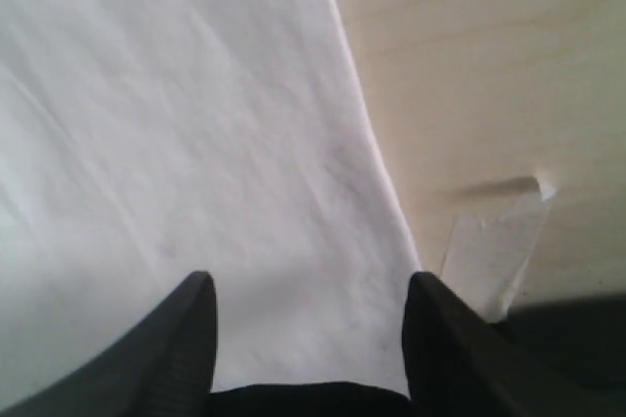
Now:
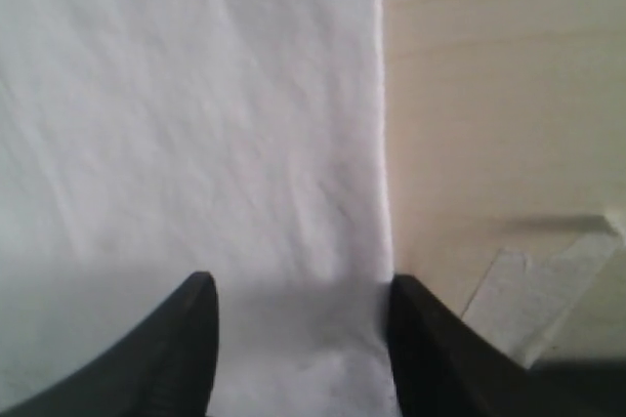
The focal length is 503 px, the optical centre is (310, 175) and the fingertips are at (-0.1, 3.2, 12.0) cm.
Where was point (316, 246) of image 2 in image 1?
[335, 221]
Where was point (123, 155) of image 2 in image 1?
[169, 171]
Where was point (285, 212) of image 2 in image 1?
[303, 196]
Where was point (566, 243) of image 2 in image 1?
[509, 203]
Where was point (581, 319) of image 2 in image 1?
[540, 266]
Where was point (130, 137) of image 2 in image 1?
[171, 157]
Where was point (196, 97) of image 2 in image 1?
[210, 114]
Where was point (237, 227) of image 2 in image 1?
[264, 217]
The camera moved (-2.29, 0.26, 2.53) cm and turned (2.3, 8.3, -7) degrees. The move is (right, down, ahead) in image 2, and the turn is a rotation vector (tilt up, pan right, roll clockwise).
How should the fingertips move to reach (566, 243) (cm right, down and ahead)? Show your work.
In image 1: (509, 203)
Lens distortion: small
With the camera's turn undone = (509, 203) rotated by (-2.3, -8.3, 7) degrees = (424, 240)
Shift in x = 424 − 566 = -142 px
Pixels from centre = 424 − 310 = 114 px
Depth = (focal length × move right − pixels from centre × move ahead) / shift = (503 × (-2.29) − 114 × 2.53) / (-142) = (-1151.87 − 288.42) / (-142) = -1440.29 / (-142) = 10.1 cm
Right of the camera = (x − centre x) × depth / focal length = (566 − 310) × 10.1 / 503 = 5.1 cm
Down from the camera = (y − centre y) × depth / focal length = (243 − 175) × 10.1 / 503 = 1.4 cm
From the fingertips = (right, down, depth) − fingertips = (5.1, 1.4, 10.1) − (-0.1, 3.2, 12.0) = (5.2, -1.8, -1.9) cm
If I closed now, would that point be between the fingertips? no
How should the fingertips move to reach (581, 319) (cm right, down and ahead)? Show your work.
In image 1: (540, 266)
Lens distortion: small
With the camera's turn undone = (540, 266) rotated by (-2.3, -8.3, 7) degrees = (445, 304)
Shift in x = 445 − 581 = -136 px
Pixels from centre = 445 − 310 = 135 px
Depth = (focal length × move right − pixels from centre × move ahead) / shift = (503 × (-2.29) − 135 × 2.53) / (-136) = (-1151.87 − 341.55) / (-136) = -1493.42 / (-136) = 11.0 cm
Right of the camera = (x − centre x) × depth / focal length = (581 − 310) × 11.0 / 503 = 5.9 cm
Down from the camera = (y − centre y) × depth / focal length = (319 − 175) × 11.0 / 503 = 3.1 cm
From the fingertips = (right, down, depth) − fingertips = (5.9, 3.1, 11.0) − (-0.1, 3.2, 12.0) = (6.0, -0.1, -1.0) cm
If I closed now, would that point be between the fingertips? no
